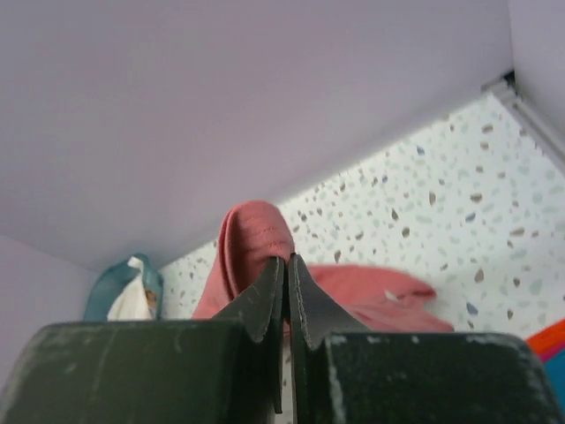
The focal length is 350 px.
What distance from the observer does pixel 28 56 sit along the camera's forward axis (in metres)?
0.542

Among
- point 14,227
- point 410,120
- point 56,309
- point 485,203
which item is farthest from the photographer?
point 56,309

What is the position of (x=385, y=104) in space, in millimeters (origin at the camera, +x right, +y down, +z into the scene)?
(193, -228, 699)

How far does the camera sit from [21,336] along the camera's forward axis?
822 mm

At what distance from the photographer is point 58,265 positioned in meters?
0.969

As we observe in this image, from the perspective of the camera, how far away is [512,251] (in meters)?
0.525

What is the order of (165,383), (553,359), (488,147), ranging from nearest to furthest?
(165,383) < (553,359) < (488,147)

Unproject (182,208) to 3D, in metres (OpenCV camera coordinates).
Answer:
(-0.267, -0.024, 0.863)

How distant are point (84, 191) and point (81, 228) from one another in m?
0.150

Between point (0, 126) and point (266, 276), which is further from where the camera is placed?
point (0, 126)

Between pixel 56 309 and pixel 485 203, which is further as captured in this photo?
pixel 56 309

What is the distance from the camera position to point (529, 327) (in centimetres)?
47.0

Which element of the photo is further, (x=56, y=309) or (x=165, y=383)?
(x=56, y=309)

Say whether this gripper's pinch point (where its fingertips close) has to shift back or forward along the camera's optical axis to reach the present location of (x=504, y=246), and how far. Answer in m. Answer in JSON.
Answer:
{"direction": "forward", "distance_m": 0.386}

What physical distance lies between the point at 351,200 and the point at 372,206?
0.053 m

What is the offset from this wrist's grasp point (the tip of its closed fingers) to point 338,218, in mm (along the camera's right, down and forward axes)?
(105, -16, 589)

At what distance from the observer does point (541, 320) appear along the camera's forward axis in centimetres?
46.7

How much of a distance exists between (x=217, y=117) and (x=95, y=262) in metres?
0.642

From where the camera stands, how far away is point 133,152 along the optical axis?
27.99 inches

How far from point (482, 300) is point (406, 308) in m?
0.111

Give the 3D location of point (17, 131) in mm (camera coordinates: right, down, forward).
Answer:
(-508, -161, 639)

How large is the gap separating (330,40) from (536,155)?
1.293 ft

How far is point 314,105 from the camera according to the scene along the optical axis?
26.74 inches

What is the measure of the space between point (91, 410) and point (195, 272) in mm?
926

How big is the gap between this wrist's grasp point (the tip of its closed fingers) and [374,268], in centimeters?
51.2

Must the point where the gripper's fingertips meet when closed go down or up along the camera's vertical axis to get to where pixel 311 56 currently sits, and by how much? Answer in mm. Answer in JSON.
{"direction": "up", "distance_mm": 298}

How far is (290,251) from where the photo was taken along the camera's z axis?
0.142 m
